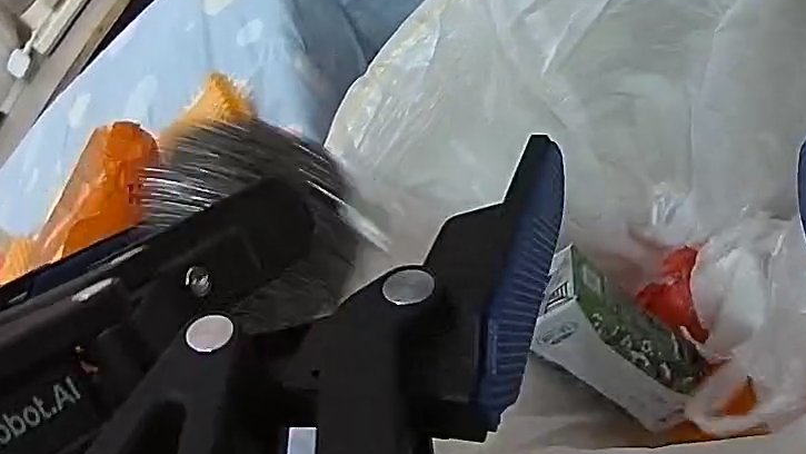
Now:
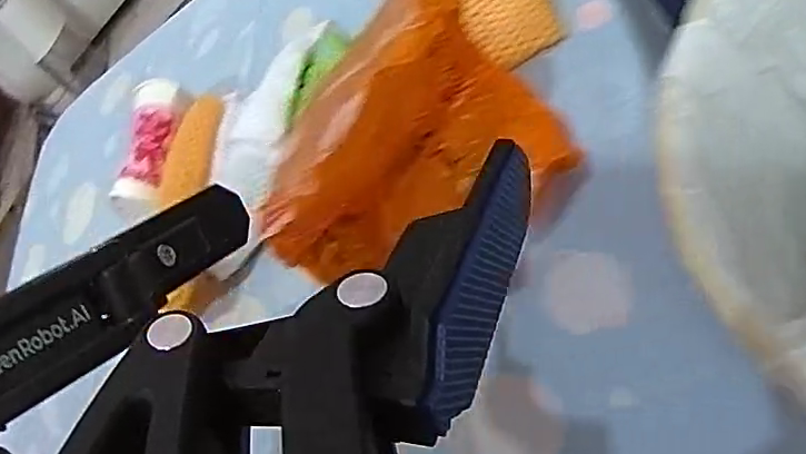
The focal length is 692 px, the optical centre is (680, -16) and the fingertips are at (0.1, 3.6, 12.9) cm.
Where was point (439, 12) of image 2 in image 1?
[123, 165]
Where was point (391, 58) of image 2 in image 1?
[86, 212]
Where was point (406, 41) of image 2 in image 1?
[96, 196]
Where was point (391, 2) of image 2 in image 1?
[86, 160]
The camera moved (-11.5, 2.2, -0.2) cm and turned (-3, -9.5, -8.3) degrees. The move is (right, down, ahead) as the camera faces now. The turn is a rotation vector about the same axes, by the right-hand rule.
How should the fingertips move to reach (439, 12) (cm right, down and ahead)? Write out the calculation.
Same point in image 1: (123, 165)
Lens distortion: too large to triangulate
Depth by eye ≈ 26.4 cm
Right of the camera ≈ -9.6 cm
Down from the camera ≈ 1.1 cm
From the fingertips = (right, down, depth) − fingertips = (-9.6, 1.1, 26.4) − (0.1, 3.6, 12.9) = (-9.7, -2.5, 13.5) cm
Would the fingertips close on that exact spot? no
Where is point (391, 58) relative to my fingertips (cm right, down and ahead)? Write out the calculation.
Same point in image 1: (86, 212)
Lens distortion: too large to triangulate
Depth by eye ≈ 24.0 cm
Right of the camera ≈ -10.7 cm
Down from the camera ≈ 2.7 cm
From the fingertips = (right, down, depth) − fingertips = (-10.7, 2.7, 24.0) − (0.1, 3.6, 12.9) = (-10.8, -0.9, 11.1) cm
Would the fingertips close on that exact spot? no
